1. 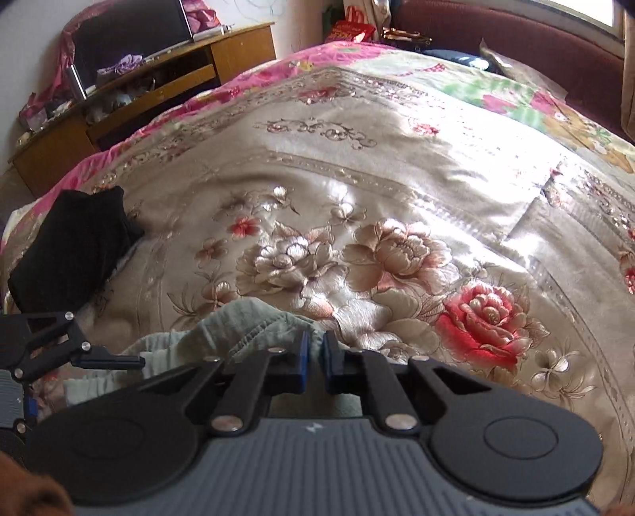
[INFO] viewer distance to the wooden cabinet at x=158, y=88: 96.2 centimetres
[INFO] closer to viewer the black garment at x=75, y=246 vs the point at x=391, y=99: the black garment at x=75, y=246
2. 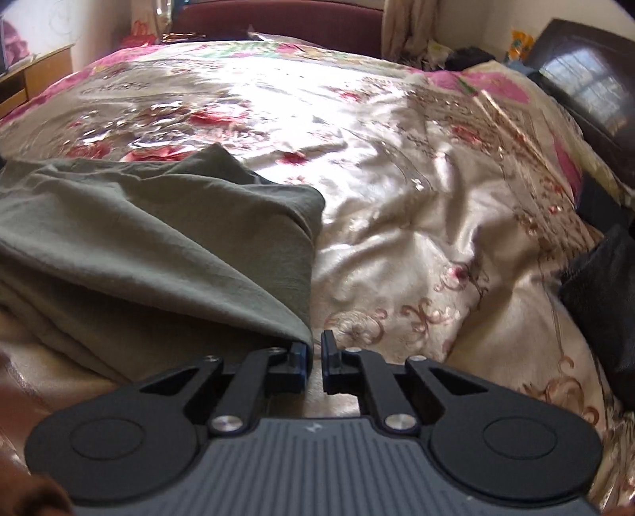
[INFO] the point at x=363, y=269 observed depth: 22.4 centimetres
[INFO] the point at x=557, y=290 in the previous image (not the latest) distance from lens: 23.7 centimetres
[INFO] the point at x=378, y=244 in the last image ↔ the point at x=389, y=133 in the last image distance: 29.7 centimetres
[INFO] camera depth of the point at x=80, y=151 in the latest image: 29.5 centimetres
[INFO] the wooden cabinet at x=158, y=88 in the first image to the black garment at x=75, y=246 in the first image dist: 103.4 centimetres
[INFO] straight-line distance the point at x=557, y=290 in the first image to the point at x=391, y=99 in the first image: 48.5 centimetres
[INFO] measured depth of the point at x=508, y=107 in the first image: 51.8 centimetres
